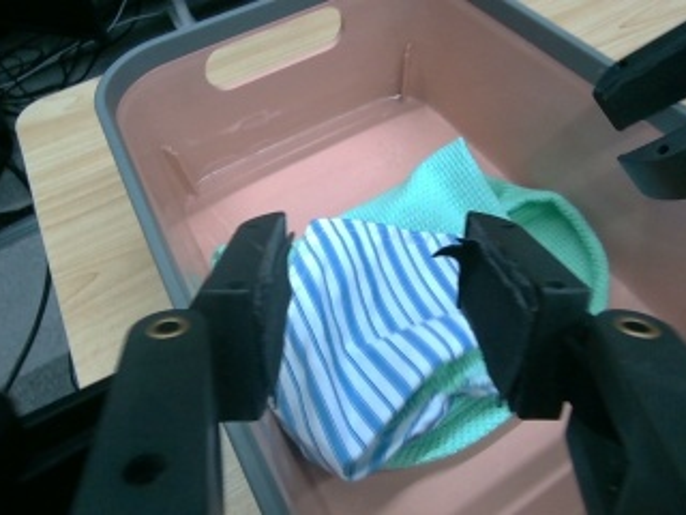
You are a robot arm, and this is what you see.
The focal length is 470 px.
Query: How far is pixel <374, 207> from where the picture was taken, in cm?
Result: 23.8
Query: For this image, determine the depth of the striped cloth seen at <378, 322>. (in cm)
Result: 19.9
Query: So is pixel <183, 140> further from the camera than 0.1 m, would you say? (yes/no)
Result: yes
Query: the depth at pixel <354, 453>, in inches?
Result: 6.3
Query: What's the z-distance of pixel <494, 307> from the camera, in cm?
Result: 8.9
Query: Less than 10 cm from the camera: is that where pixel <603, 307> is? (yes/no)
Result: no
